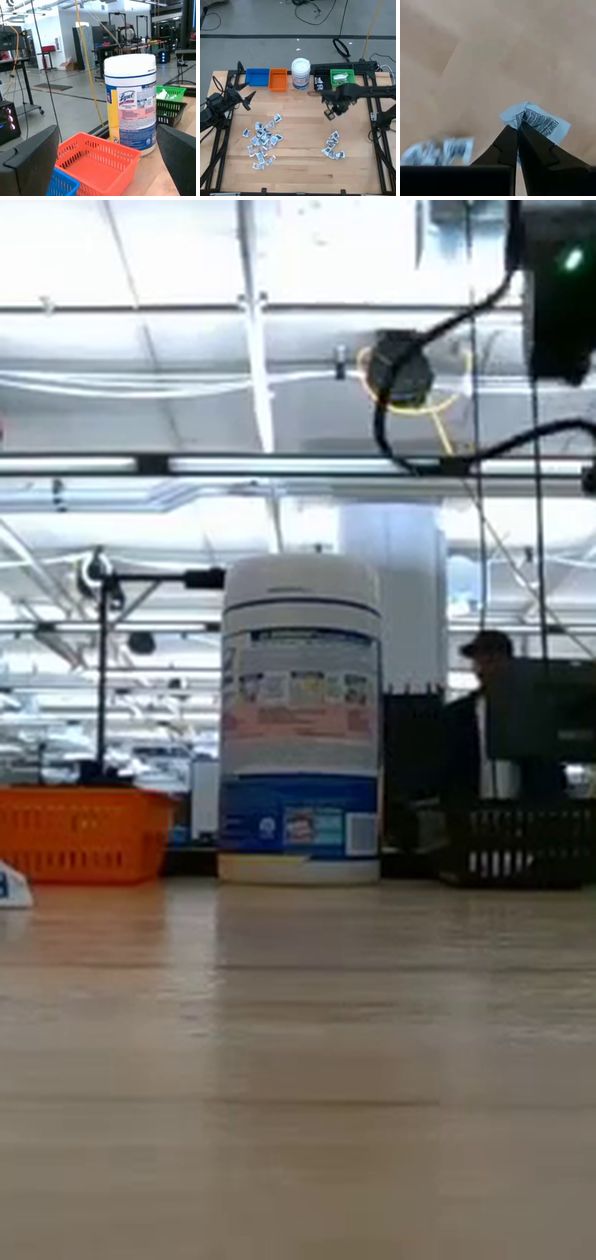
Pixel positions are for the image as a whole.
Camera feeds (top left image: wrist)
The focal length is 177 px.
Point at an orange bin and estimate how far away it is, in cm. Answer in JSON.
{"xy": [94, 160], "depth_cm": 38.4}
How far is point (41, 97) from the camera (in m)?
3.554
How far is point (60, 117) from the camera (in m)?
2.531
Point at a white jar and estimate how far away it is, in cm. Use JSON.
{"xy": [130, 101], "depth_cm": 33.7}
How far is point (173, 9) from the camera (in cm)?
489.2
